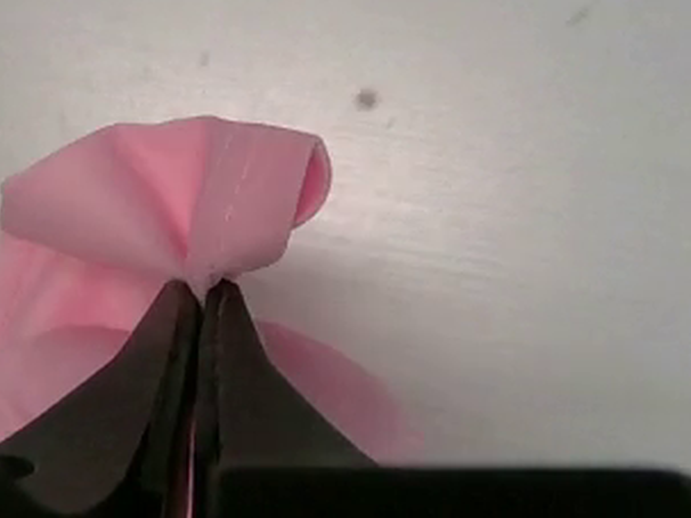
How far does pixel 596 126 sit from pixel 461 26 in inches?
2.07

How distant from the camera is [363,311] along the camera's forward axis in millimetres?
285

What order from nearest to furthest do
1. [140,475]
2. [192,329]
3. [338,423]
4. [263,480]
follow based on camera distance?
[263,480] < [140,475] < [192,329] < [338,423]

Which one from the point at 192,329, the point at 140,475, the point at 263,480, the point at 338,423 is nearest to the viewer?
the point at 263,480

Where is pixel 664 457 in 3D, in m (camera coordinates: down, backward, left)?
(0.061, -0.291, -0.097)

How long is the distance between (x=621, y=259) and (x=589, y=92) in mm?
53

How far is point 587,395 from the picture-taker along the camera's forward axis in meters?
0.289

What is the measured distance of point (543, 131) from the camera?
0.287m

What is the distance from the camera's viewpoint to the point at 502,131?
0.941 ft

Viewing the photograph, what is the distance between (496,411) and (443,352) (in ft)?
0.080

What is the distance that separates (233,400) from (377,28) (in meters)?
0.211

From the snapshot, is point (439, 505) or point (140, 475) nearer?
point (439, 505)

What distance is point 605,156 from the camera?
288 mm

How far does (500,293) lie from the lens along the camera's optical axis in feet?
0.943

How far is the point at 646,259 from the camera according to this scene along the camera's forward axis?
0.289 meters

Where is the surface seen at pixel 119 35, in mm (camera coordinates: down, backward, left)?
(-73, -281, 73)

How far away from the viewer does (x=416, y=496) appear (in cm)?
3.4

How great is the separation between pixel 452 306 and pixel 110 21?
143 millimetres

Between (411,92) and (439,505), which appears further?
(411,92)

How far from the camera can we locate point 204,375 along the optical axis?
0.340 ft

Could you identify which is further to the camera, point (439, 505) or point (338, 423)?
point (338, 423)

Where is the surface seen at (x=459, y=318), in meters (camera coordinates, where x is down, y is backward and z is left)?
(0.018, -0.287, -0.035)

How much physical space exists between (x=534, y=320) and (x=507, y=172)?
0.047 m
